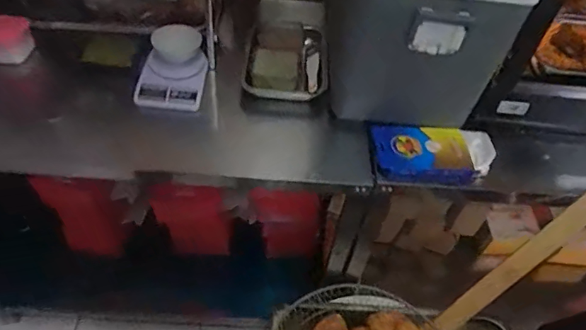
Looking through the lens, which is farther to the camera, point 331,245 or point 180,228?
point 180,228

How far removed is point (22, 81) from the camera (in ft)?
3.81

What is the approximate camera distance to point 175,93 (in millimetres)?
1032

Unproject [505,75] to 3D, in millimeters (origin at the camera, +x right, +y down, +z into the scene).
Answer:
(425, -179, 925)

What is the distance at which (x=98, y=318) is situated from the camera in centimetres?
157.4

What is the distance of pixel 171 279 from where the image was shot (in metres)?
1.57

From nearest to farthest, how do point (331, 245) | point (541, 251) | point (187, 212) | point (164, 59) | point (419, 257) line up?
point (541, 251) < point (164, 59) < point (331, 245) < point (187, 212) < point (419, 257)

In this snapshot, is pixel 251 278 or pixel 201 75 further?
pixel 251 278

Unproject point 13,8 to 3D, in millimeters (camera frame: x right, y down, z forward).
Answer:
(-799, -449, 1324)

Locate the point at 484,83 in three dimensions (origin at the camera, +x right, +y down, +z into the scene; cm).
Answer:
(38.2, -16.2, 92.3)

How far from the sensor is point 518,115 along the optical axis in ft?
3.29

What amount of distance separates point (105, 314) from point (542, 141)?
1429mm

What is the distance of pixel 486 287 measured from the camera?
3.192 feet

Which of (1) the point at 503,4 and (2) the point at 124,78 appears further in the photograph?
(2) the point at 124,78

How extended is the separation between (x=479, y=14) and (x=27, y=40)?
102.0cm

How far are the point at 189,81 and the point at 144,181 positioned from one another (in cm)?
47.7

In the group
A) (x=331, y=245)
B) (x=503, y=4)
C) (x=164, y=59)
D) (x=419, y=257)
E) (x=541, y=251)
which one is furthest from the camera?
(x=419, y=257)

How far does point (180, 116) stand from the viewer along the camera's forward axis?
1.05 m

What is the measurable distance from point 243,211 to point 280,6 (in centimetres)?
65.2

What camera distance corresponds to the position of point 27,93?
116.6cm

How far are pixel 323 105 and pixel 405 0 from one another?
1.015 ft

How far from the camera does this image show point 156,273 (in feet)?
5.15

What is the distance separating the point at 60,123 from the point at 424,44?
917 mm
